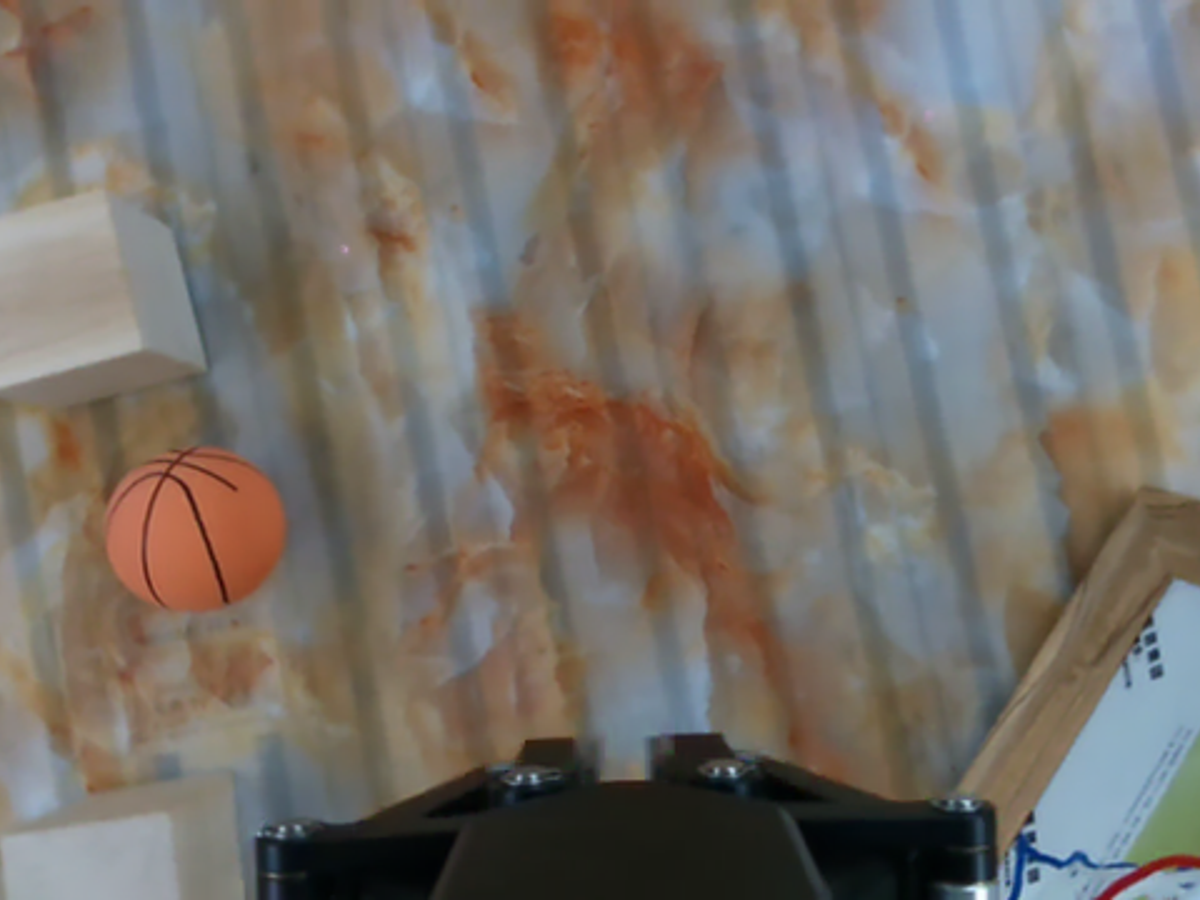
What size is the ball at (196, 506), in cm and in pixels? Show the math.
True span ≈ 5.8 cm
Edge pixels: (196, 448), (196, 611)
Span in the image = 611 − 448 = 163 px
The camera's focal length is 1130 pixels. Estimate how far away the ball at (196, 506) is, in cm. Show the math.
Depth = focal length × true span / span in the image = 1130 × 5.8 / 163 = 40.2 cm
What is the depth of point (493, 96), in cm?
45.7
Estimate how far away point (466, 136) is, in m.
0.457
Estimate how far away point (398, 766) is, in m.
0.447
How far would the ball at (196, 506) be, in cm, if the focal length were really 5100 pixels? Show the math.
Depth = focal length × true span / span in the image = 5100 × 5.8 / 163 = 181.5 cm
